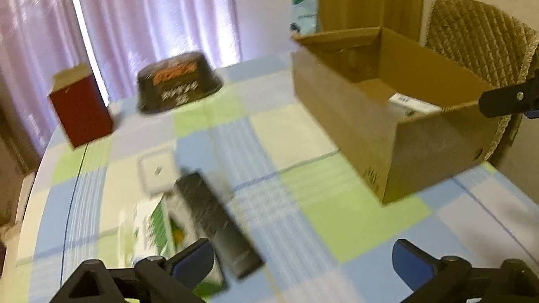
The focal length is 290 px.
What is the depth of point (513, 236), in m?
0.308
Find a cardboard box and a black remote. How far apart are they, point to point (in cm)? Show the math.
Cardboard box: pixel (378, 134), depth ≈ 32.3 cm
Black remote: pixel (236, 252), depth ≈ 30.1 cm
Difference in the image plane ≈ 20.5 cm
Depth difference = 32.3 − 30.1 = 2.2 cm
Straight-line distance = √(difference in the image plane² + depth difference²) = √(20.5² + 2.2²) = 20.6 cm
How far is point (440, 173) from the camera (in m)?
0.373
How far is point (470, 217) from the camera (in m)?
0.339
